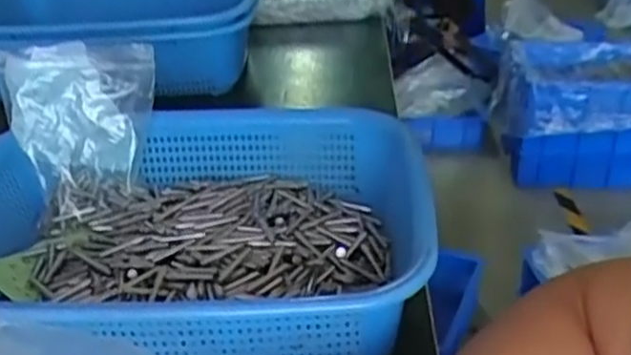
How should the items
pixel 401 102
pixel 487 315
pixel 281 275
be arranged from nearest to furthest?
pixel 281 275 < pixel 487 315 < pixel 401 102

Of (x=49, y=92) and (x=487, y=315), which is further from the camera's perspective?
(x=487, y=315)

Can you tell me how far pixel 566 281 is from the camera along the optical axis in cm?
34.9

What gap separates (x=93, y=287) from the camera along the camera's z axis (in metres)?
0.441

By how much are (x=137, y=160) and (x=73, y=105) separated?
0.208 feet

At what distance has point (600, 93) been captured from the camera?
1.798m

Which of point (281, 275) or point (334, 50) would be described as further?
point (334, 50)

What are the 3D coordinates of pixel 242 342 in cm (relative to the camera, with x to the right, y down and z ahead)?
(-3.7, 8.3, 35.9)

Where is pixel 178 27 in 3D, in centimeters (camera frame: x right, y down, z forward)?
(-13.1, -14.4, 68.3)

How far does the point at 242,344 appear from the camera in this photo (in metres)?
0.360

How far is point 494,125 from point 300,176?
187.5 cm

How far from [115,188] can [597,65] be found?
1.672 meters

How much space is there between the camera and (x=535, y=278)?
1.426 m

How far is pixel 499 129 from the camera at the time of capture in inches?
88.36

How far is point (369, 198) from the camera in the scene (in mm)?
514

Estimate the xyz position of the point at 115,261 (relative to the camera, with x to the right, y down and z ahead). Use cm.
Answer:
(-12.8, 5.4, 45.8)

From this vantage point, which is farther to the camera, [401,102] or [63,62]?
[401,102]

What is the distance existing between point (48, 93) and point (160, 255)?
0.452ft

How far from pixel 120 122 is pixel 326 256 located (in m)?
0.171

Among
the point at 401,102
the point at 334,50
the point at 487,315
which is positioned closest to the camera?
the point at 334,50

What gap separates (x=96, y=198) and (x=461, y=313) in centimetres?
126.7

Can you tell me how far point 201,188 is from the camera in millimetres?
515

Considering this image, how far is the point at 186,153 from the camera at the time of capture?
20.84 inches
